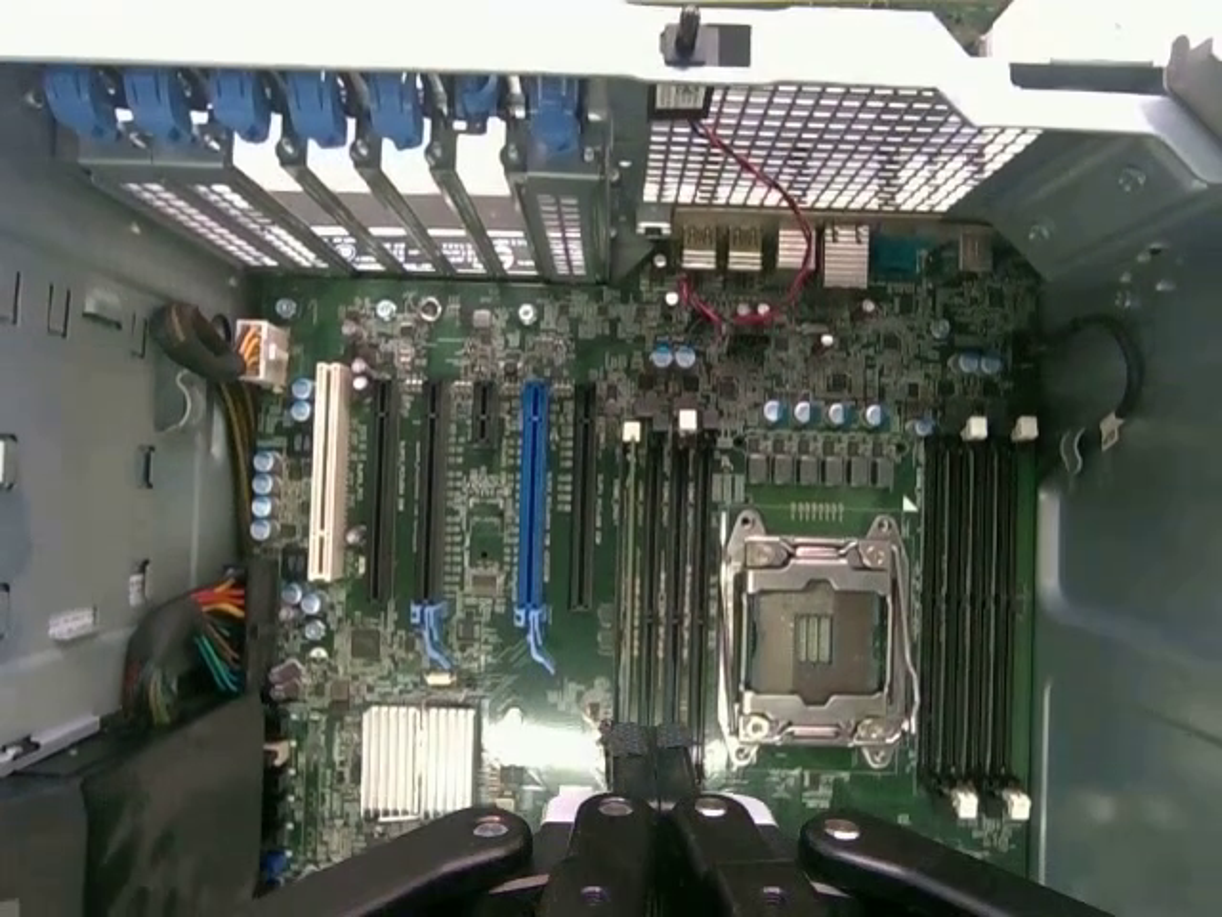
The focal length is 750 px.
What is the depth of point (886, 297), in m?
0.32
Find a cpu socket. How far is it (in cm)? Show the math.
Position in the image: (816, 621)
Edge pixels: (818, 743), (820, 536)
Size in pixels = sqrt((820 - 818)^2 + (743 - 536)^2) = 207 px
True size: about 8.4 cm
Distance = focal length * true size / size in pixels = 750 * 8.4 / 207 = 30.4 cm
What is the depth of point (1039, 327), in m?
0.31
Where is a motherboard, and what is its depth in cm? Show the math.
Position in the image: (562, 514)
Edge pixels: (275, 554), (1032, 552)
Size in pixels = sqrt((1032 - 275)^2 + (554 - 552)^2) = 757 px
True size: about 31.4 cm
Distance = focal length * true size / size in pixels = 750 * 31.4 / 757 = 31.1 cm
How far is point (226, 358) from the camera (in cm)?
26.7
